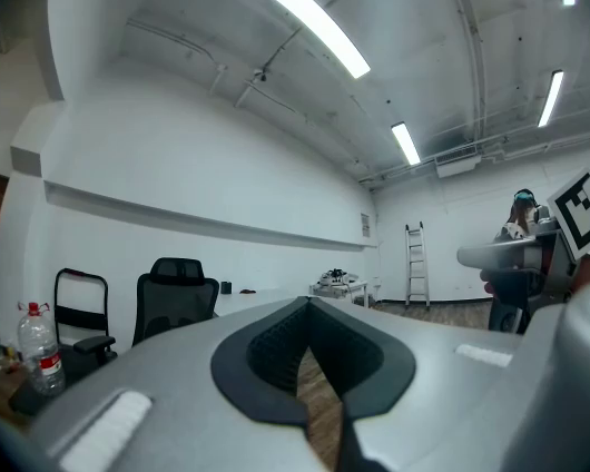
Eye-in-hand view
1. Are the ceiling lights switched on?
Yes, they are lit.
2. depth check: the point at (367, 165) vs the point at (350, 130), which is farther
The point at (367, 165), I'd say.
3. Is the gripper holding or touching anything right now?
No, its jaws look empty.
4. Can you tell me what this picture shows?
It is a wide-angle view past a grey gripper with black jaws into a white-walled room with chairs, a plastic bottle, a cluttered table, a ladder, and a person beside some equipment on the right.
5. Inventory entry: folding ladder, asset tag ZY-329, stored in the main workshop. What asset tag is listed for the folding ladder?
ZY-329
